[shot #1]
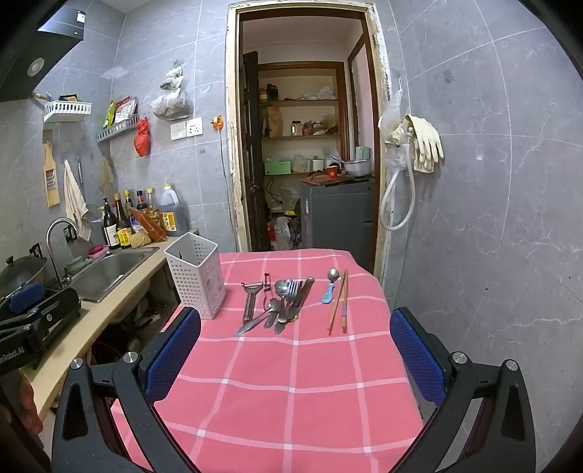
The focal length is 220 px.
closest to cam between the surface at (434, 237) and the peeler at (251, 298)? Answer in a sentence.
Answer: Looking at the surface at (434, 237) and the peeler at (251, 298), what sits nearer the lens is the peeler at (251, 298).
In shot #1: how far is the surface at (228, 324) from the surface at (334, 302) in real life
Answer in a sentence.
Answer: The real-world distance between the surface at (334, 302) and the surface at (228, 324) is approximately 230 mm.
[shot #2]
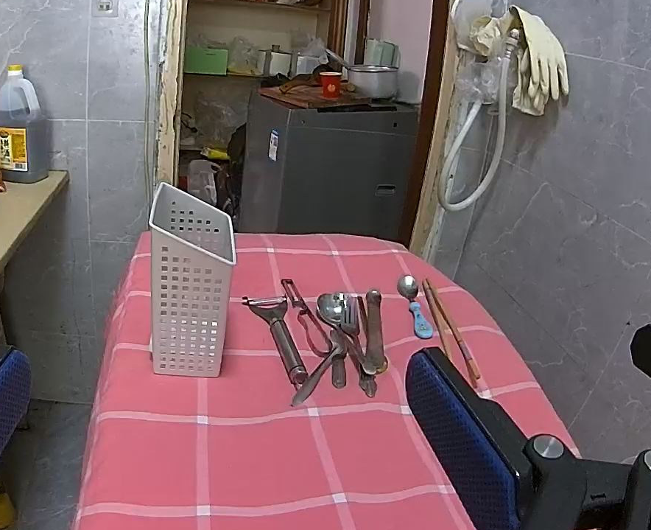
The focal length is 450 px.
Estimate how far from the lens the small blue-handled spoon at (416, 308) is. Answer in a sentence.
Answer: The distance from the camera to the small blue-handled spoon at (416, 308) is 606 mm.
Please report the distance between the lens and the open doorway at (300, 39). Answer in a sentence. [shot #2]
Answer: The open doorway at (300, 39) lies at roughly 2054 mm from the camera.
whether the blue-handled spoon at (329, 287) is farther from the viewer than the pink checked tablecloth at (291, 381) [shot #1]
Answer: yes
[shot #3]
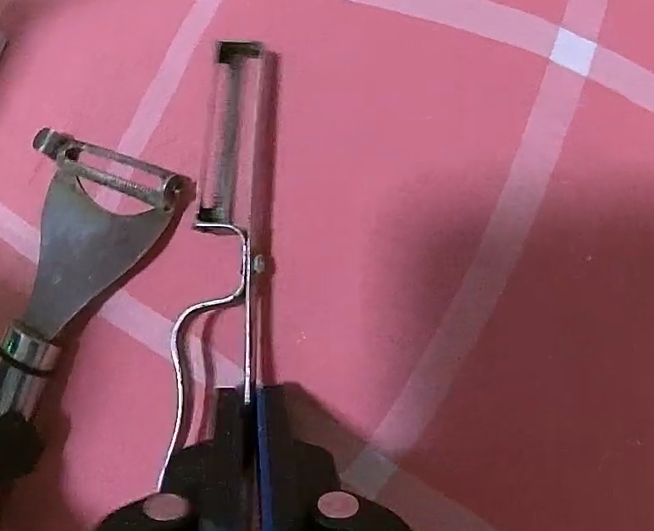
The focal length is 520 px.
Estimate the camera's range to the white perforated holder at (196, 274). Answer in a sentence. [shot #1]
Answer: The white perforated holder at (196, 274) has a depth from the camera of 404 mm.
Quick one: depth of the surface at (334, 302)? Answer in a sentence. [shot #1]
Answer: The range from the camera to the surface at (334, 302) is 466 mm.
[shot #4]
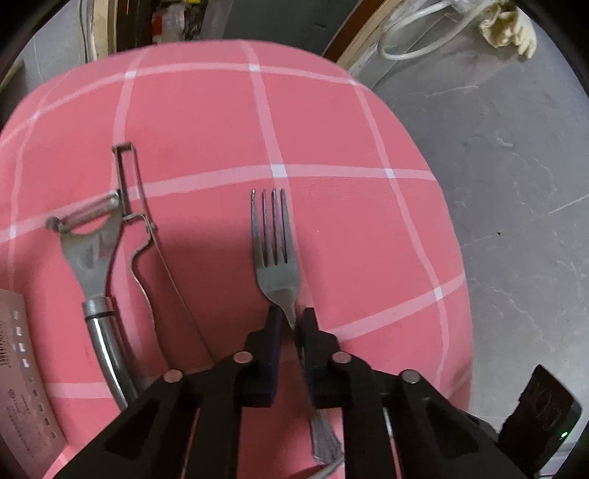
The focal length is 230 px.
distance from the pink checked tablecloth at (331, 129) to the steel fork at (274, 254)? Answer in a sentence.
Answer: The direct distance between the pink checked tablecloth at (331, 129) and the steel fork at (274, 254) works out to 110 mm.
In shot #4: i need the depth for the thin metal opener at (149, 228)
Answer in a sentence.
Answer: From the lens, the thin metal opener at (149, 228) is about 103 mm away.
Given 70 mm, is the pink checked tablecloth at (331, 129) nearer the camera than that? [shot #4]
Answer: no
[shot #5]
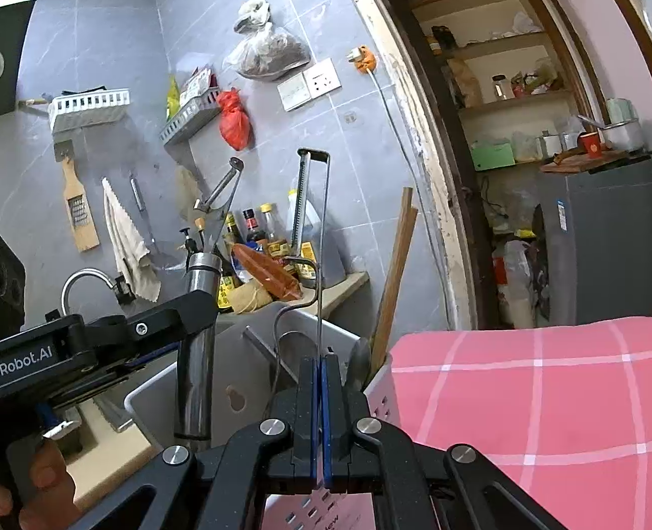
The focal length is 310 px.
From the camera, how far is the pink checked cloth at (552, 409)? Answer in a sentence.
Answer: The pink checked cloth at (552, 409) lies at roughly 191 mm from the camera.
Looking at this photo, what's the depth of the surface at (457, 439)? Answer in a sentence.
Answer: The picture puts the surface at (457, 439) at a depth of 218 mm.
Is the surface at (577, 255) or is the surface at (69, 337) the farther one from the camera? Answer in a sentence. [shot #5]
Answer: Looking at the surface at (577, 255) and the surface at (69, 337), the one further back is the surface at (577, 255).
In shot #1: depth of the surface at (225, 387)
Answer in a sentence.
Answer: The surface at (225, 387) is at a depth of 274 mm.
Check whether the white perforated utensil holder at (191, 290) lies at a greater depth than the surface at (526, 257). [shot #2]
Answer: no
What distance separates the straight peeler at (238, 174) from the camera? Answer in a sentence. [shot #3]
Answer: The picture puts the straight peeler at (238, 174) at a depth of 127 mm.
